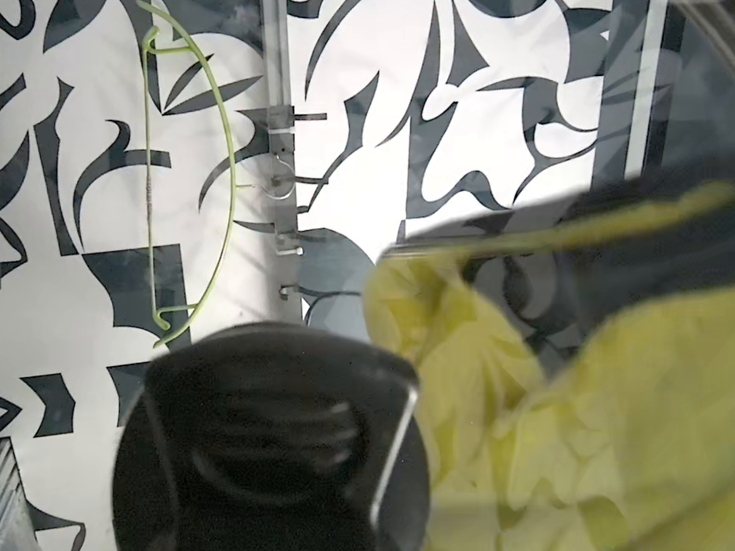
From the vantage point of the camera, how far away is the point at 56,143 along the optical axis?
0.60 m

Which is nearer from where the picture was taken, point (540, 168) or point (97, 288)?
point (97, 288)

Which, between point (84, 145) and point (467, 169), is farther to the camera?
point (467, 169)

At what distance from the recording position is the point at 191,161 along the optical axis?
2.185ft

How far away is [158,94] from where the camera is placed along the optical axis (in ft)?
2.07

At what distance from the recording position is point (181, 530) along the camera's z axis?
8.3cm

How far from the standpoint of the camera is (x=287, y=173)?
0.72m

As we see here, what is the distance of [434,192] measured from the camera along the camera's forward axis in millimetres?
814

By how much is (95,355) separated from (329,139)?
1.448ft

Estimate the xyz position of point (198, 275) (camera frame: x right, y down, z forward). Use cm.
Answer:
(-24.2, -0.1, 71.3)

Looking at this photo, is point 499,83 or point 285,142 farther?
point 499,83

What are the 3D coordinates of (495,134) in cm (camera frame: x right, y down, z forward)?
(17.7, -19.5, 82.0)

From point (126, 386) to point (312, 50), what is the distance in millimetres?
518

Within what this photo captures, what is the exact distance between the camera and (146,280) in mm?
689

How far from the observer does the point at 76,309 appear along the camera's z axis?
0.67m

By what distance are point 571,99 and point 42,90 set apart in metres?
0.74

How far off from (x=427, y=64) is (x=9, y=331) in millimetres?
676
